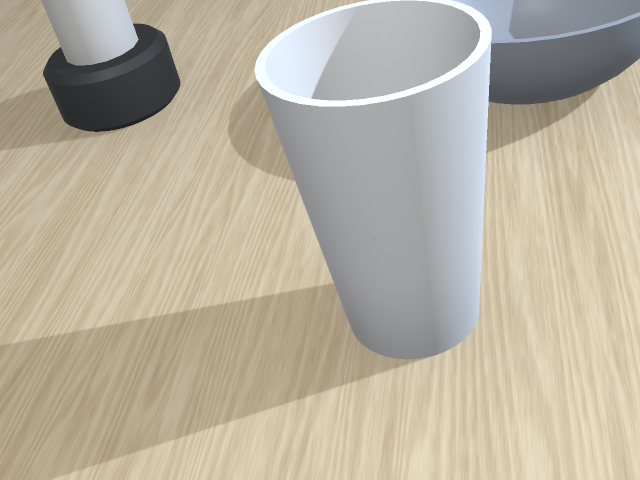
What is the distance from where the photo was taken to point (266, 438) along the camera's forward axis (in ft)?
0.805

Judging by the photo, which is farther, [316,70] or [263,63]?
[316,70]

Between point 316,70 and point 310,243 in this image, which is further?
point 310,243

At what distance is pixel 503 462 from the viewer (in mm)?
223

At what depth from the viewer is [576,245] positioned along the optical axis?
28.8 centimetres

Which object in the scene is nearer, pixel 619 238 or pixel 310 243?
pixel 619 238

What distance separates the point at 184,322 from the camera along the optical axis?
0.296 m

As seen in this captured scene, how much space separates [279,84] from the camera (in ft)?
0.752

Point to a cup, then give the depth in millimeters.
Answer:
(390, 160), 202 millimeters

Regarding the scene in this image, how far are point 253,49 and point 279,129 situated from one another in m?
0.281

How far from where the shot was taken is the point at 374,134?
0.644 feet

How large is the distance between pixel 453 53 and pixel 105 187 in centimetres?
21.2

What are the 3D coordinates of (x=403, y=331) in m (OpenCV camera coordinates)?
(0.027, 0.029, 0.250)

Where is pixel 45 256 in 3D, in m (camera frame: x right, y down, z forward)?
(-0.122, 0.007, 0.348)

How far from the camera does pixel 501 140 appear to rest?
351 millimetres

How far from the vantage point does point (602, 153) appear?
329 mm

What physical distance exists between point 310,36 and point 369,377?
0.110 meters

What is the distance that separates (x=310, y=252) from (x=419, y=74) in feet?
0.313
